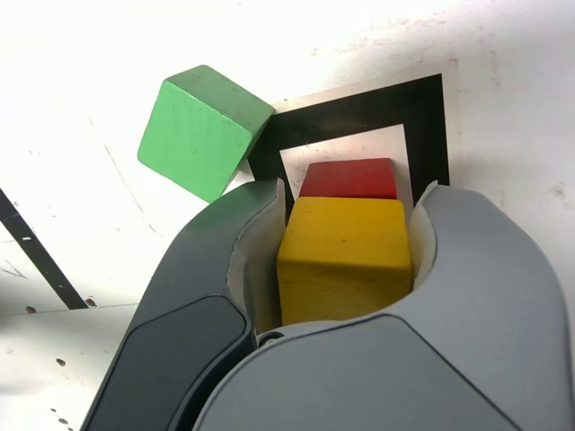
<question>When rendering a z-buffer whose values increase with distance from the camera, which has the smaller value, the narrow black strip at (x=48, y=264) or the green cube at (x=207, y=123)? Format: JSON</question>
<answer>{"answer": "the green cube"}</answer>
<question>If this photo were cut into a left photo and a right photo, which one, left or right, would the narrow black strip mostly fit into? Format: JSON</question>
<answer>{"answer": "left"}</answer>
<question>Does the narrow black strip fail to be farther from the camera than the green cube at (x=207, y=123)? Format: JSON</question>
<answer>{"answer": "no"}</answer>
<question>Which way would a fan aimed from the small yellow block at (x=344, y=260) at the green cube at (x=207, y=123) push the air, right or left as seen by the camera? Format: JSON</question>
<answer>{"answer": "left"}</answer>
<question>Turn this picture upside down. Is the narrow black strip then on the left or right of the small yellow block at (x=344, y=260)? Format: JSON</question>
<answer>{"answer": "right"}</answer>
